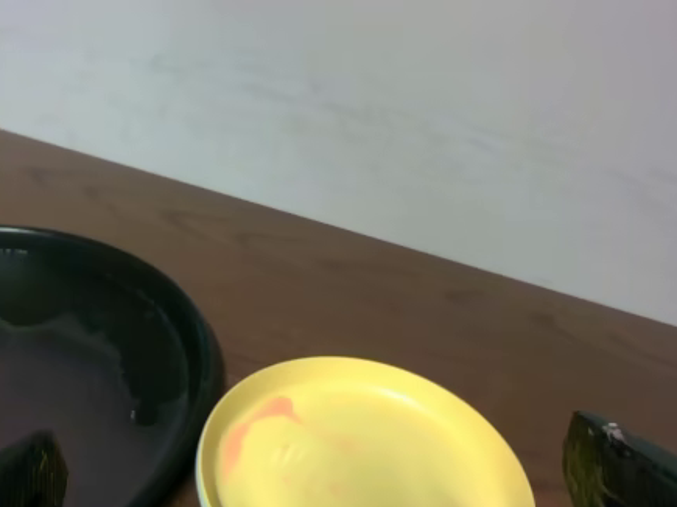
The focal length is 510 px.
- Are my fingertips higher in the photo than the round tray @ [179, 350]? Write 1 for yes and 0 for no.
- 0.
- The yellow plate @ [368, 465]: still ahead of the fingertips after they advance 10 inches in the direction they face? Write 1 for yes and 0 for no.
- 0
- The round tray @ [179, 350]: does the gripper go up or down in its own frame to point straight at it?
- In the gripper's frame, pointing straight at the round tray @ [179, 350] requires the gripper to move down.
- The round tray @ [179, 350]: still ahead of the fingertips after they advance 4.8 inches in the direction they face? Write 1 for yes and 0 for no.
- 1
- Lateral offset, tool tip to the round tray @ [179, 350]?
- Looks like 4 inches to the left.
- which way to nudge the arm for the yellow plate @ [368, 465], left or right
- Pretty sure it's right.
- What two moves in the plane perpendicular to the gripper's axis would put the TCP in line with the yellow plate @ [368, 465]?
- You'd move 2 inches to the right and 6 inches down.
